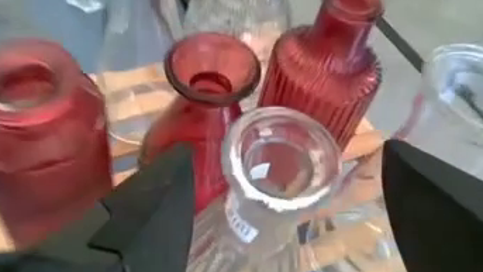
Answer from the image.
Looking through the camera, the surface at [11, 78] is about 14.7 centimetres away.
Looking through the camera, the surface at [16, 69] is about 14.8 centimetres away.
Looking through the camera, the surface at [354, 158] is about 31.7 centimetres away.
Looking through the camera, the surface at [436, 241] is about 8.4 centimetres away.
Looking through the camera, the surface at [436, 131] is about 17.1 centimetres away.
Looking through the camera, the surface at [348, 118] is about 23.7 centimetres away.
